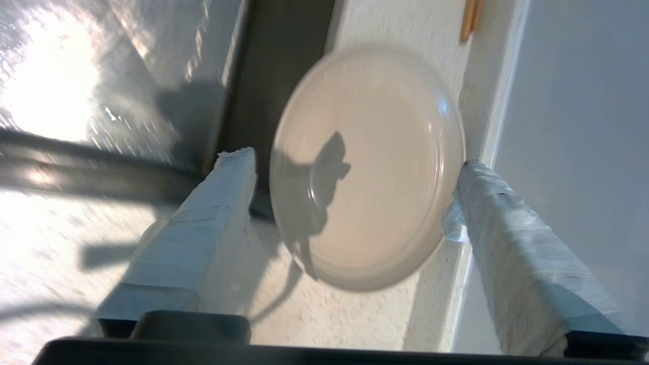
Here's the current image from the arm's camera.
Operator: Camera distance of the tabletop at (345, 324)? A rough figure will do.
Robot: 29 cm
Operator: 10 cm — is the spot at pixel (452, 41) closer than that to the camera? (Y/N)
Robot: N
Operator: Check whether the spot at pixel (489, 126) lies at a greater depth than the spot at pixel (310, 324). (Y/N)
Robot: Y
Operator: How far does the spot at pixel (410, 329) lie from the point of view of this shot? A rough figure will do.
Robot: 33 cm
